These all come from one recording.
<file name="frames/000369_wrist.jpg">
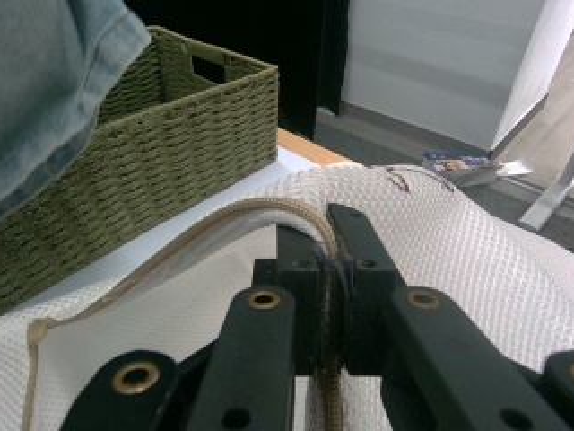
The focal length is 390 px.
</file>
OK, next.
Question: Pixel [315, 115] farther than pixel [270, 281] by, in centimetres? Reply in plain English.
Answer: Estimated 131.2 cm.

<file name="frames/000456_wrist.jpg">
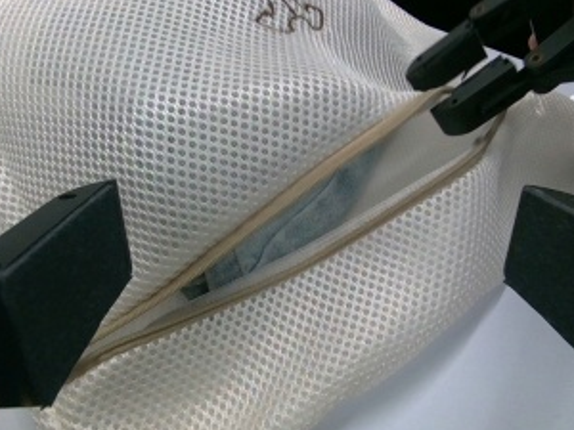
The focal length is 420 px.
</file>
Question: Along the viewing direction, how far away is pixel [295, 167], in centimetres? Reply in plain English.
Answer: 16.7 cm from the camera.

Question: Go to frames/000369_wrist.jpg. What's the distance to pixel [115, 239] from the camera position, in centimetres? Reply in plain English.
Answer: Close to 36.5 cm.

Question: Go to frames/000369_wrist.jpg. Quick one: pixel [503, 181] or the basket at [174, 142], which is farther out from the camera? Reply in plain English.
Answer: Looks like pixel [503, 181].

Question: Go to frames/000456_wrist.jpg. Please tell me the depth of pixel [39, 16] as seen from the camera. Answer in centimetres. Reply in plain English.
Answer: It's about 17.9 cm away.

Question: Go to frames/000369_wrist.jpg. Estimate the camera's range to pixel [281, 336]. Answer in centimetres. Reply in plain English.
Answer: Roughly 6.3 cm from the viewpoint.

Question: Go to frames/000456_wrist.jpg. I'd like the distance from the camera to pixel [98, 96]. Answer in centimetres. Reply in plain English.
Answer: Roughly 16.4 cm.

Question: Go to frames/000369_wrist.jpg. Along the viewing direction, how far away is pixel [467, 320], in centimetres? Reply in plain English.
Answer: It's roughly 6.6 cm from the lens.

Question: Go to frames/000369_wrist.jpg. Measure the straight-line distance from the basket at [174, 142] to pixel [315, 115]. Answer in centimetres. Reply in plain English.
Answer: The distance is about 109.0 cm.

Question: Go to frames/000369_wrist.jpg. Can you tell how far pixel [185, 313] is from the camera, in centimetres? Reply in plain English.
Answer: Looks like 24.0 cm.

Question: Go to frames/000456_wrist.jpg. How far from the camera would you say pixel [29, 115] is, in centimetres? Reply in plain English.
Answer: 17.3 cm or so.

